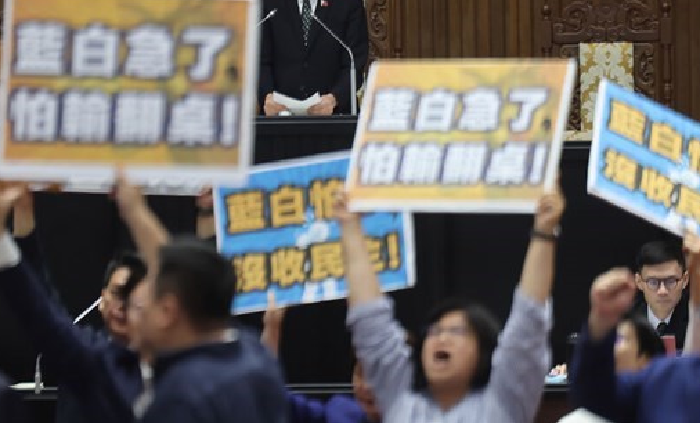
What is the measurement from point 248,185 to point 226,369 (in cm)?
408

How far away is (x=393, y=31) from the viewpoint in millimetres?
21442

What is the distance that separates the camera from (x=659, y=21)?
69.8ft

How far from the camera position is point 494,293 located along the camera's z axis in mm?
14844

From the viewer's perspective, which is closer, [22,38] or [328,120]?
[22,38]

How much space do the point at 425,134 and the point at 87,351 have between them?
3.81 ft

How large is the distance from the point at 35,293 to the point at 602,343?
48.8 inches

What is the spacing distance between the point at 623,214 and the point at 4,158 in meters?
7.00

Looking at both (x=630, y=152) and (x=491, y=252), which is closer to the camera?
(x=630, y=152)

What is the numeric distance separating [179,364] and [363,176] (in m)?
2.06

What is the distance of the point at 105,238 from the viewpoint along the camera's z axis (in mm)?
14997

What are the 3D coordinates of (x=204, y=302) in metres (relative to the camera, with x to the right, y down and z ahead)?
(-0.28, 0.17, 7.30)

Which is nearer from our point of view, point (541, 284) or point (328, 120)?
point (541, 284)

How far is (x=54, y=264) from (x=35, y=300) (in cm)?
654

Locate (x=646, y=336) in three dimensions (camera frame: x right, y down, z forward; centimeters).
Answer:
(83, 35, 1077)

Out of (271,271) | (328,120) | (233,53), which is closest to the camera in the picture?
(233,53)

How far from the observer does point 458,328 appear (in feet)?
28.4

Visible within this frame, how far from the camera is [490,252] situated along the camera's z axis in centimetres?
1495

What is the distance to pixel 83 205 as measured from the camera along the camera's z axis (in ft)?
49.3

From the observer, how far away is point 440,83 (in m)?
9.36

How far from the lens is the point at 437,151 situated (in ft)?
30.2

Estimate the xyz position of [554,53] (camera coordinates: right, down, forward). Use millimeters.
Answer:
(1123, -872, 21219)

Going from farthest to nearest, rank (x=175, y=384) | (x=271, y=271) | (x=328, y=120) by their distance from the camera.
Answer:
(x=328, y=120), (x=271, y=271), (x=175, y=384)
